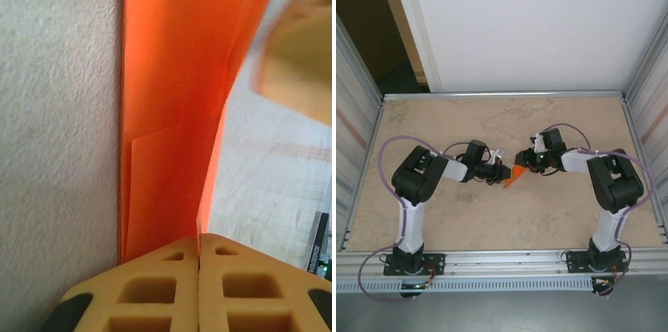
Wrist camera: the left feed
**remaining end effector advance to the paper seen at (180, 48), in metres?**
About 0.024 m.

